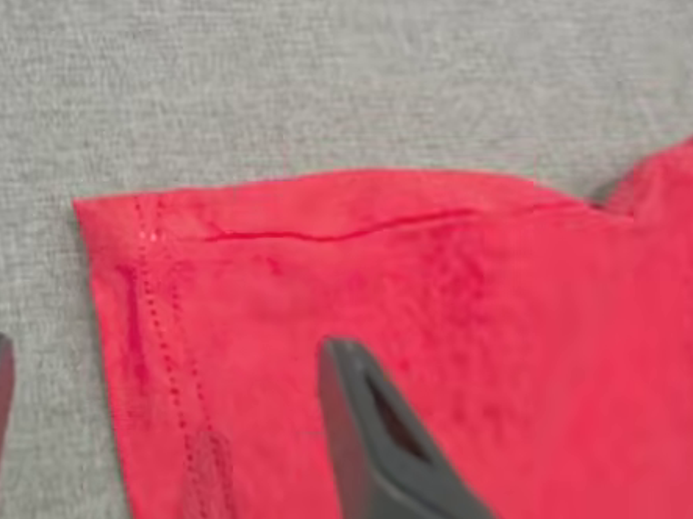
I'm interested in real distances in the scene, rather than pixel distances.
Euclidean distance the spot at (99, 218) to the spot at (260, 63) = 6.0 centimeters
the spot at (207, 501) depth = 13.8 centimeters
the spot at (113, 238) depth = 14.9 centimeters
